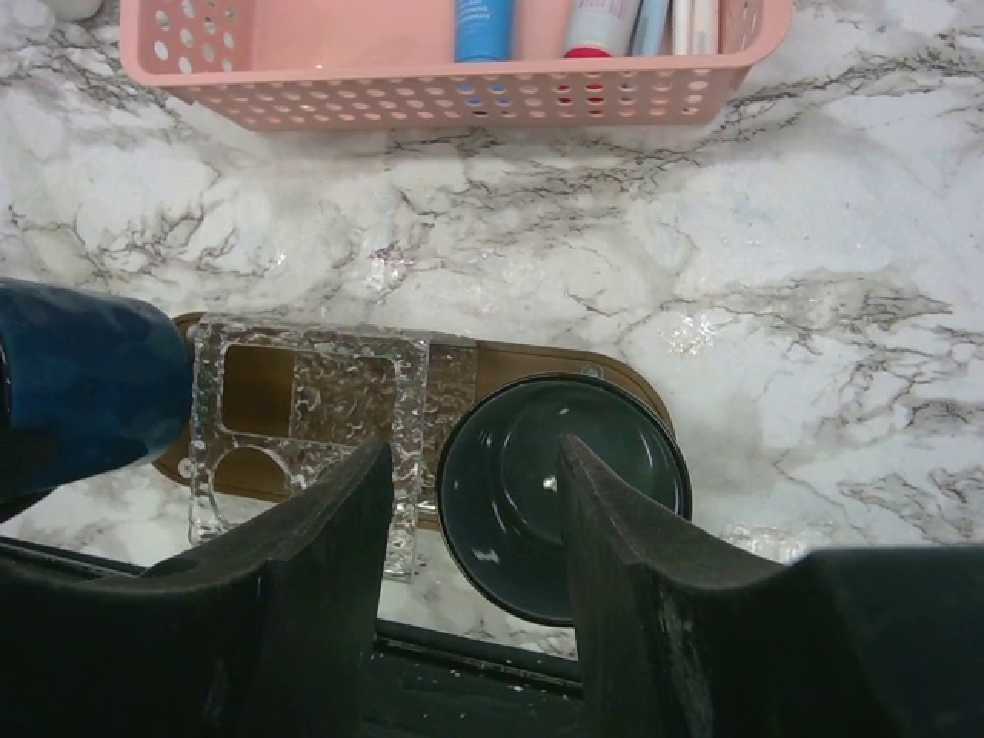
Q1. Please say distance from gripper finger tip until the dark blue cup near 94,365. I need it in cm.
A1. 17.9 centimetres.

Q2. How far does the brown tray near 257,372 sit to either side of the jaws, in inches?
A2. Left 4.9 inches.

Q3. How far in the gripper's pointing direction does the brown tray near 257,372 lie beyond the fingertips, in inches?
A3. 5.3 inches.

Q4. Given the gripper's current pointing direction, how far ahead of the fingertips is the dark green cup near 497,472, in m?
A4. 0.062 metres.

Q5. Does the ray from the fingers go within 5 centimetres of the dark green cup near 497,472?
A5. No.

